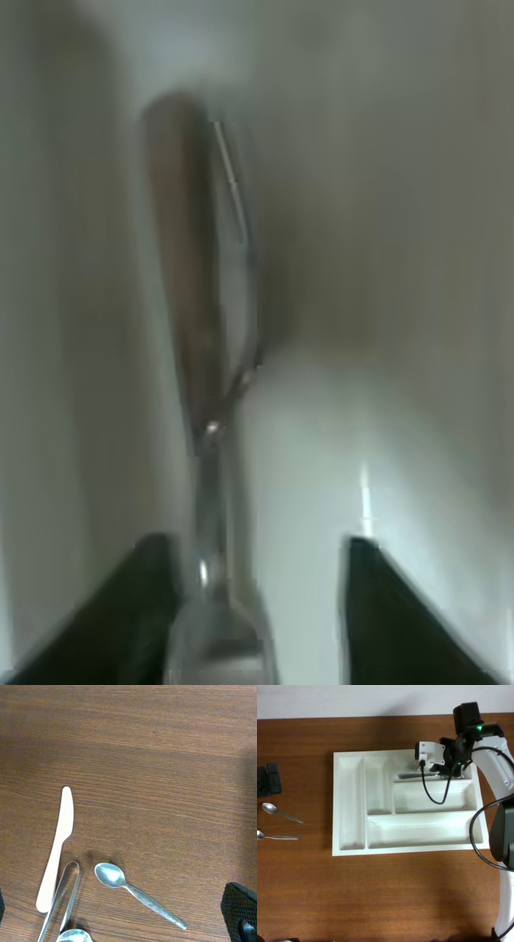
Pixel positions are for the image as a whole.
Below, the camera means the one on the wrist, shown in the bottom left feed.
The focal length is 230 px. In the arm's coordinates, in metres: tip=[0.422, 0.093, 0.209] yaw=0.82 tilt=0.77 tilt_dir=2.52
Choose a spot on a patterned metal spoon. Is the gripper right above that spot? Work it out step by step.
Patterned metal spoon: pixel (134, 892)
Going straight down, the gripper lands at: (134, 889)
Offset right in the image ~ 0.001 m
Offset up in the image ~ -0.004 m
Image right, in the arm's axes = (cos(yaw), sin(yaw)) = (cos(0.82), sin(0.82)) = (0.682, 0.731)
Image up, in the arm's axes = (-sin(yaw), cos(yaw)) = (-0.731, 0.682)
Move = offset right * image right + offset up * image up = 0.001 * (0.682, 0.731) + (-0.004) * (-0.731, 0.682) = (0.004, -0.002) m
New position = tip + move = (0.422, 0.093) + (0.004, -0.002) = (0.426, 0.091) m
Distance to move = sqrt(0.004**2 + (-0.002)**2) = 0.004 m
Lined up (within 0.02 m)? 0.004 < 0.02, so yes
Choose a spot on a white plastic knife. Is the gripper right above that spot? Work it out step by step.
White plastic knife: pixel (56, 849)
Going straight down, the gripper lands at: (134, 889)
Offset right in the image ~ -0.109 m
Offset up in the image ~ 0.053 m
Image right, in the arm's axes = (cos(yaw), sin(yaw)) = (cos(0.82), sin(0.82)) = (0.682, 0.731)
Image up, in the arm's axes = (-sin(yaw), cos(yaw)) = (-0.731, 0.682)
Move = offset right * image right + offset up * image up = -0.109 * (0.682, 0.731) + 0.053 * (-0.731, 0.682) = (-0.113, -0.044) m
New position = tip + move = (0.422, 0.093) + (-0.113, -0.044) = (0.309, 0.049) m
Distance to move = sqrt((-0.113)**2 + (-0.044)**2) = 0.121 m
Lined up (within 0.02 m)? 0.121 >= 0.02, so no
